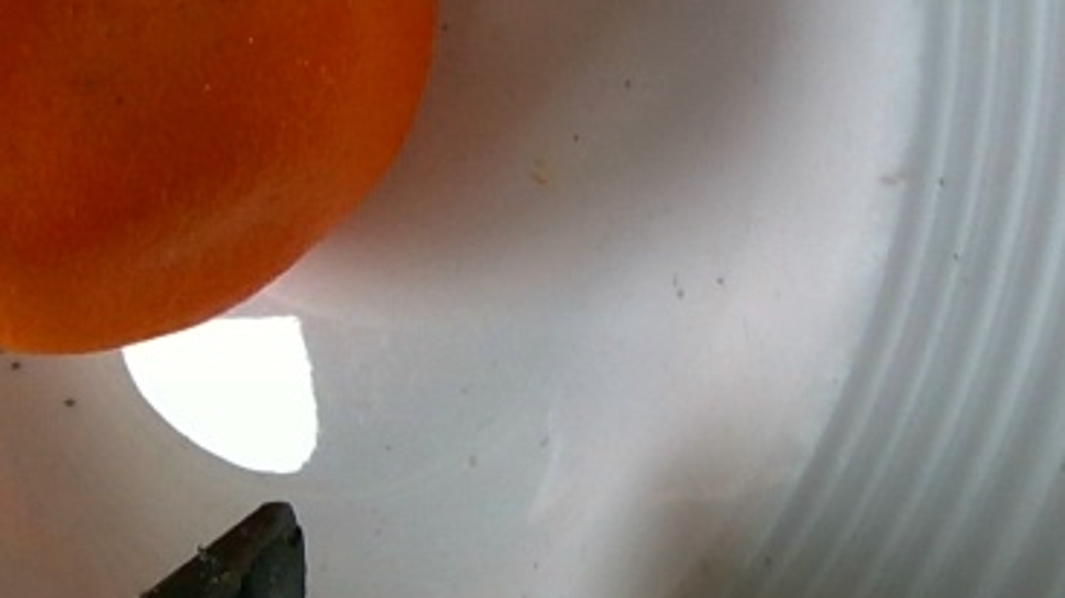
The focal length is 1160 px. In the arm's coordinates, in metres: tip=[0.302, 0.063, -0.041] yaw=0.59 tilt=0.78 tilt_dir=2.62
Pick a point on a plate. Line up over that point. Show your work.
Plate: pixel (767, 413)
Where the gripper would land: (778, 542)
Offset right in the picture ≈ 0.001 m
Offset up in the picture ≈ 0.011 m
Picture right, in the arm's axes = (cos(yaw), sin(yaw)) = (cos(0.59), sin(0.59)) = (0.831, 0.556)
Picture up, in the arm's axes = (-sin(yaw), cos(yaw)) = (-0.556, 0.831)
Move = offset right × picture right + offset up × picture up = 0.001 × (0.831, 0.556) + 0.011 × (-0.556, 0.831) = (-0.005, 0.010) m
New position = tip + move = (0.302, 0.063) + (-0.005, 0.010) = (0.297, 0.073) m
Length of the move = √((-0.005)² + 0.010²) = 0.011 m
Lined up to begin with (within 0.02 m)? 0.011 < 0.02, so yes
